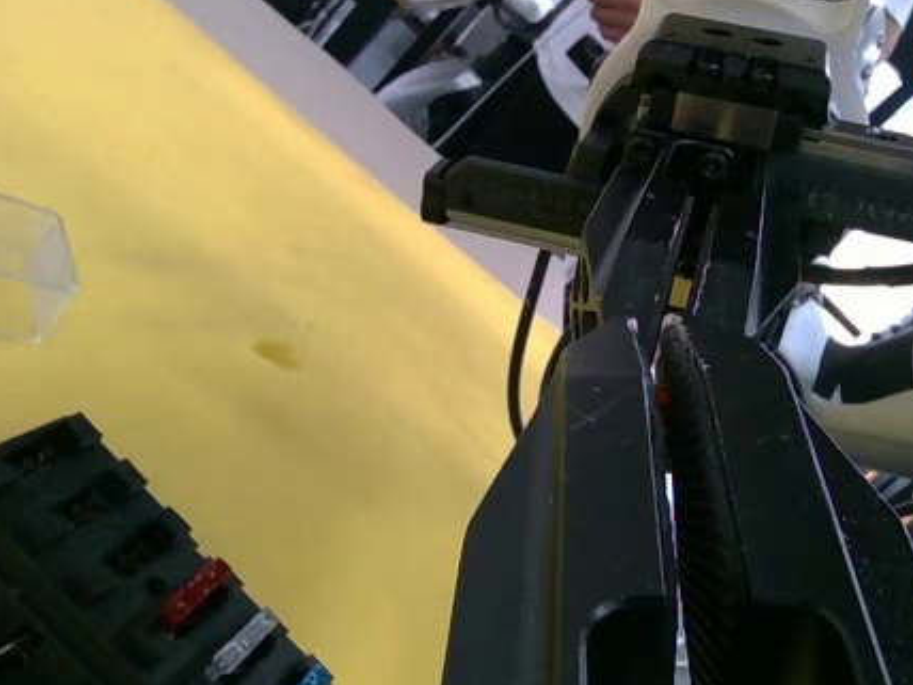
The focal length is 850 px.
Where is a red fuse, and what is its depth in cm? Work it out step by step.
Location: (216, 570)
Edges: (163, 626), (223, 563)
Size in the image = √((223 - 163)² + (626 - 563)²) = 87 px
True size ≈ 1.9 cm
Depth = focal length × true size / size in the image = 850 × 1.9 / 87 = 18.6 cm
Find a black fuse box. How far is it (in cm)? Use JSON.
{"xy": [111, 654], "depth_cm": 16.2}
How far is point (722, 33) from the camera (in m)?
0.168
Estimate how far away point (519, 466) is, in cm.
7.1
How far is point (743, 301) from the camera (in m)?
0.124
